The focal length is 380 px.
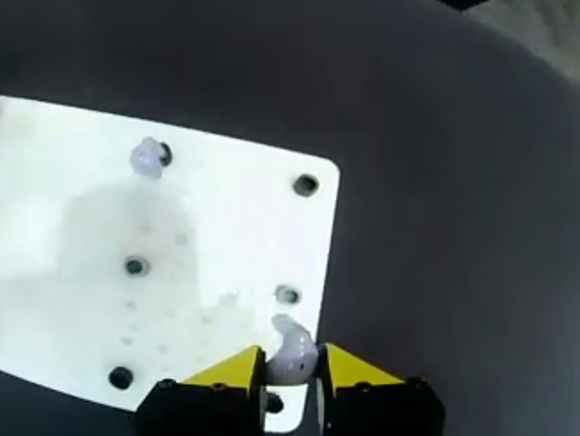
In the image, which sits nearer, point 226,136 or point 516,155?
point 226,136

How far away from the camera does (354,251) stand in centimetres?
21.0

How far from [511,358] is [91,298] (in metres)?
0.271

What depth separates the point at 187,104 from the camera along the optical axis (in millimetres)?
202

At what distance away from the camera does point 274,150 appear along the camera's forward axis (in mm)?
203

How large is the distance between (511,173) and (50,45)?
13.06 inches

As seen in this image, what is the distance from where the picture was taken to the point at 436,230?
22.3 cm

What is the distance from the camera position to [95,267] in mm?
175

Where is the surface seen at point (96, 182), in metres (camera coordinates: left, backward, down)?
(0.102, -0.180, -0.018)

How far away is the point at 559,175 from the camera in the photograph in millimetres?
255

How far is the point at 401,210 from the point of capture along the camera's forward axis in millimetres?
220

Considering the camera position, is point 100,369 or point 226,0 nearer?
point 100,369

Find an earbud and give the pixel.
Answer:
(292, 351)

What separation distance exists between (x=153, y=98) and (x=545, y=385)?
343 mm

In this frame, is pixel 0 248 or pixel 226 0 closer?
pixel 0 248

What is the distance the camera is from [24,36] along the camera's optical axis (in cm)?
18.3

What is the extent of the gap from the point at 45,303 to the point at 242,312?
4.27 inches

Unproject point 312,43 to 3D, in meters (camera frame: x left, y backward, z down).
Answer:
(-0.013, -0.224, -0.112)
